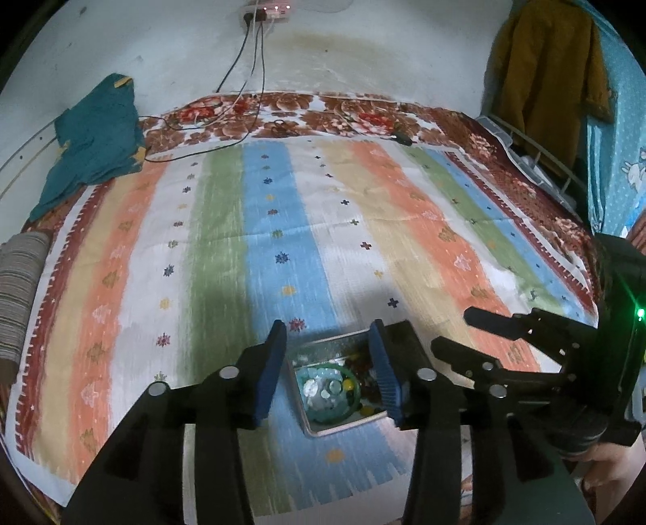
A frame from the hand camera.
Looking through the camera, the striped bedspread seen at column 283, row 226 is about 43.3 centimeters away.
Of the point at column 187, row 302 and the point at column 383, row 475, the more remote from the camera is the point at column 187, row 302.
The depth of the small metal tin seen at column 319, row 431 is 17.9 centimeters.
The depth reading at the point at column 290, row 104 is 79.4 centimeters.
